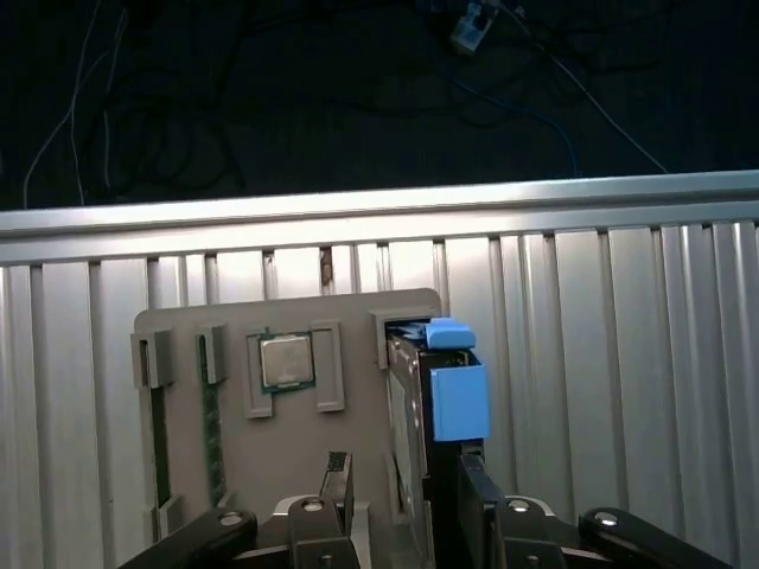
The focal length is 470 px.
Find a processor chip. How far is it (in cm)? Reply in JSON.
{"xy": [286, 362], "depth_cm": 30.8}
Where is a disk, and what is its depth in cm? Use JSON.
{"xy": [457, 397], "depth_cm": 16.8}
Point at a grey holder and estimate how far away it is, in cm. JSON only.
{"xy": [191, 326], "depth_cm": 31.5}
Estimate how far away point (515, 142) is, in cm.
117.6
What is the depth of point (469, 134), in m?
1.17
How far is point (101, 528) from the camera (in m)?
0.32
